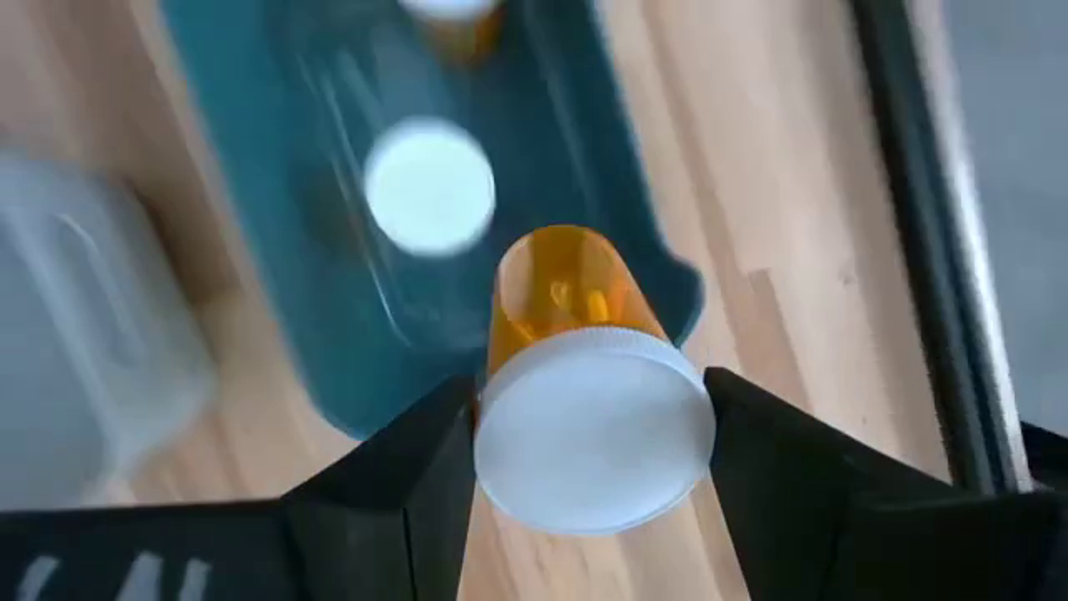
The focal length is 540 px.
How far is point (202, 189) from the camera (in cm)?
24.7
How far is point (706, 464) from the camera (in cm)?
10.0
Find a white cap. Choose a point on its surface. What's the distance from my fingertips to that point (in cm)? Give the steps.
Where the fingertips would meet: pixel (598, 391), depth ~ 10.9 cm
White cap: pixel (594, 436), depth ~ 9.7 cm
Ahead = object depth - fingertip depth = 9.7 - 10.9 = -1.2 cm
Right of the fingertips ~ -0.2 cm
Down from the fingertips ~ 0.6 cm
Distance = sqrt(ahead**2 + right**2 + down**2) = sqrt((-1.2)**2 + (-0.2)**2 + 0.6**2) = 1.4 cm
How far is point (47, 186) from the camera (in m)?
0.188
